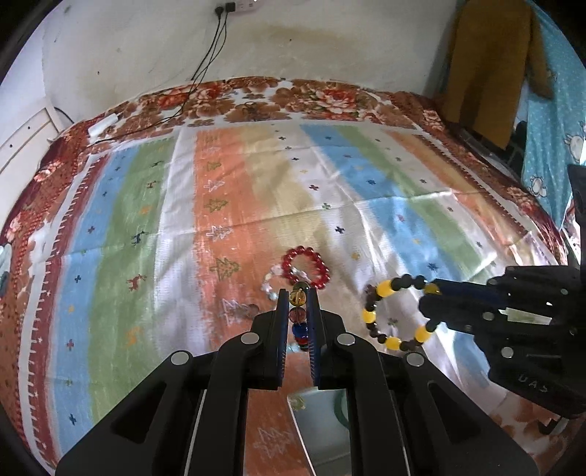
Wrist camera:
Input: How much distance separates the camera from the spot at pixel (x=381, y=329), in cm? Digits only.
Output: 26.2
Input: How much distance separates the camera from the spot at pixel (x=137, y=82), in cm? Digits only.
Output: 59.6
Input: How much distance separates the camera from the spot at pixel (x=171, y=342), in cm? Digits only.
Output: 21.8
